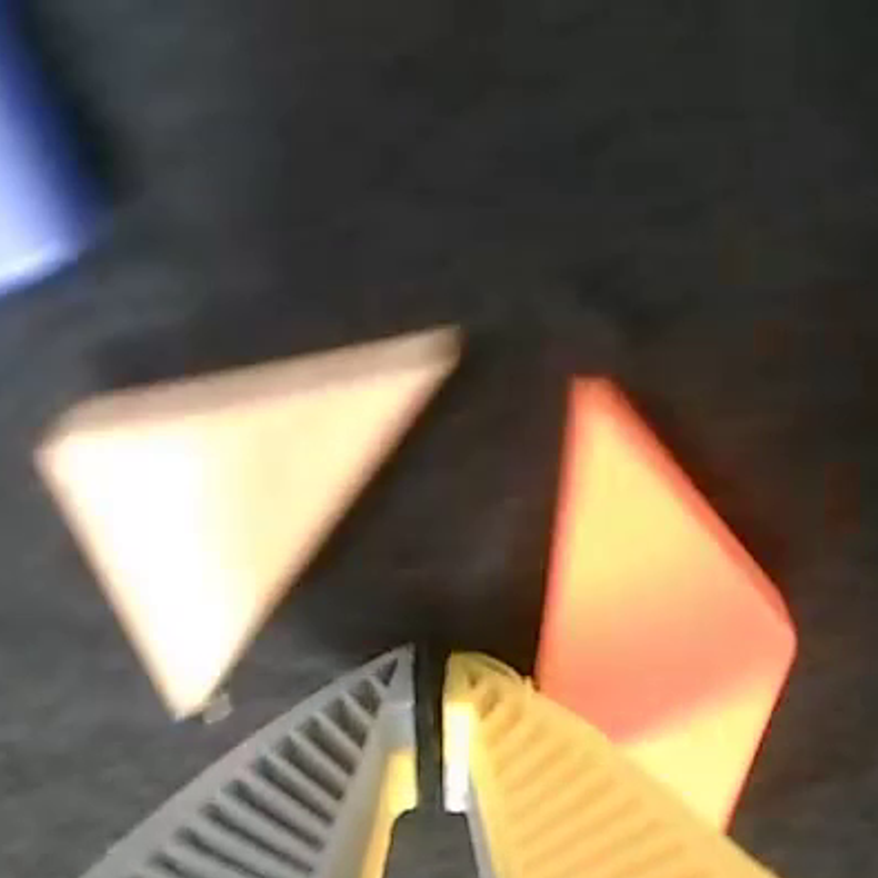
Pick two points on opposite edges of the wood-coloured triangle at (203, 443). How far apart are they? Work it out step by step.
Physical span ~ 2.6 cm
Opposite edges: (129, 390), (327, 533)
Apparent span = sqrt((327 - 129)**2 + (533 - 390)**2) = 244 px
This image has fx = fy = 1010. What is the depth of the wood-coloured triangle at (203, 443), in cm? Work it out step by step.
Depth = focal length * physical span / apparent span = 1010 * 2.6 / 244 = 10.8 cm
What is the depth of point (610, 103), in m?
0.092
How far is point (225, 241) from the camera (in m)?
0.097
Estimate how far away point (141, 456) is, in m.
0.105
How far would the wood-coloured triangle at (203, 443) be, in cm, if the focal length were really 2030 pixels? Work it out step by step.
Depth = focal length * physical span / apparent span = 2030 * 2.6 / 244 = 21.6 cm
